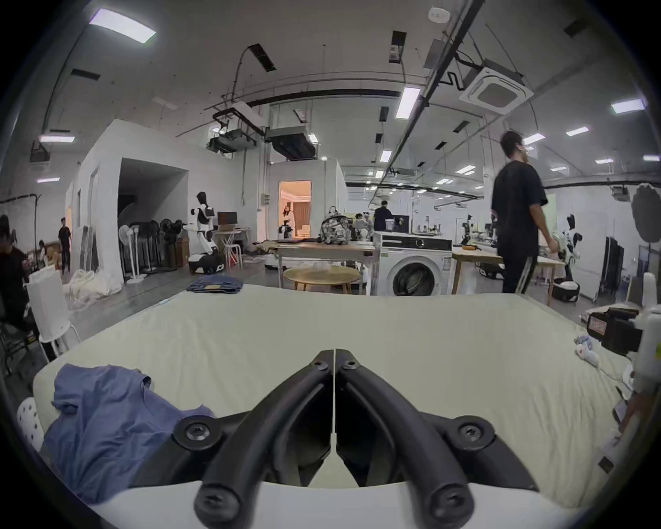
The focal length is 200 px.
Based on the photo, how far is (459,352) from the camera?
0.468 m

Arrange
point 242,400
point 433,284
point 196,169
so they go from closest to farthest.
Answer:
point 242,400
point 433,284
point 196,169

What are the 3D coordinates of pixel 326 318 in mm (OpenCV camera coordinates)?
(-16, 197, 711)

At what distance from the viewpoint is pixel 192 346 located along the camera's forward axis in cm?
43.6

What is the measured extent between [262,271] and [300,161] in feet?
14.067

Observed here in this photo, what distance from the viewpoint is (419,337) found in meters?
0.572

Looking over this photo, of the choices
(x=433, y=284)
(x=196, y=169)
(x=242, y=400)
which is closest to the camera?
(x=242, y=400)

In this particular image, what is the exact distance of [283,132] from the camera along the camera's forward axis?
445.8 cm

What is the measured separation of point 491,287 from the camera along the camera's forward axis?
3.042 metres

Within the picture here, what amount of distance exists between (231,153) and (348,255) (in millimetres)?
6293

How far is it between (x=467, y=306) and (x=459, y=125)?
850.2cm

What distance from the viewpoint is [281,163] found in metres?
6.095

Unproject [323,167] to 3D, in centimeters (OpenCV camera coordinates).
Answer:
(-24.8, -323.9, 601.5)

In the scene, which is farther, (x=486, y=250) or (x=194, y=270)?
(x=194, y=270)

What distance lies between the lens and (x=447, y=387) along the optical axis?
34.6 centimetres

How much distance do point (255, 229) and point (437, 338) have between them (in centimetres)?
607.6

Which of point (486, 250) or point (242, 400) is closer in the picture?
point (242, 400)

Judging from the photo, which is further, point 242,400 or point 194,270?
point 194,270

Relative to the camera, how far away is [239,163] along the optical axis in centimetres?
545.2

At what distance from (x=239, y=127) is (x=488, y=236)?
778.5 centimetres

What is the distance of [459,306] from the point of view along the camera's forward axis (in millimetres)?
792

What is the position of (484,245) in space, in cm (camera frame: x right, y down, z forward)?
(165.5, -21.7, 169.1)

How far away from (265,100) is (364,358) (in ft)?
15.844
